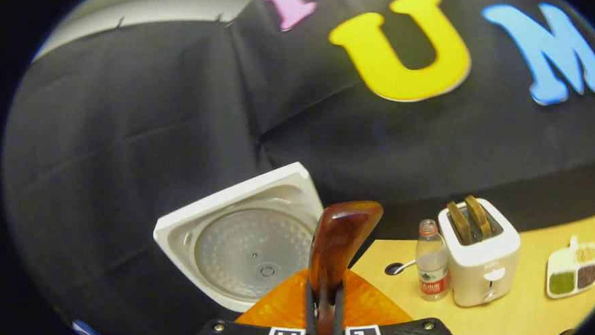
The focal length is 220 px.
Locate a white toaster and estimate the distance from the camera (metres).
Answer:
(482, 257), 0.209 metres

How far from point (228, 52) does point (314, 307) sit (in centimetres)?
106.9

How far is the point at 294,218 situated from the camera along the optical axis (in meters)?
0.27

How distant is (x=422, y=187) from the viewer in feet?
1.62

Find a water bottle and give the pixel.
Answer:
(430, 260)

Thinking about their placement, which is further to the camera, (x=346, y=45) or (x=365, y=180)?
(x=365, y=180)

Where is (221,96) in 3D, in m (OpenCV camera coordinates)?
(-0.326, -0.339, 0.840)

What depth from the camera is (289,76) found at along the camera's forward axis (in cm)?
71.7

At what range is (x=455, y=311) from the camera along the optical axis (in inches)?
9.50

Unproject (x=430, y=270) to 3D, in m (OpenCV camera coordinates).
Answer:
(0.229, 0.205, 0.290)

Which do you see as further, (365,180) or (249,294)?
(365,180)

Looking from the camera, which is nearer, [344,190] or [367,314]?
[367,314]

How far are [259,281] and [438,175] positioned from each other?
18.53 inches

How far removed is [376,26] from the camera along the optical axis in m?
0.42

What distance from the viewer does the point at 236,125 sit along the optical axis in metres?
0.87

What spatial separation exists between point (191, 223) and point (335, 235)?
0.689 feet

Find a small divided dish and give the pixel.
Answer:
(572, 270)

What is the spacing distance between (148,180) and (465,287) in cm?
98.8

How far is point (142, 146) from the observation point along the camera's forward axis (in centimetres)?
68.8

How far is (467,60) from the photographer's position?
1.012 feet
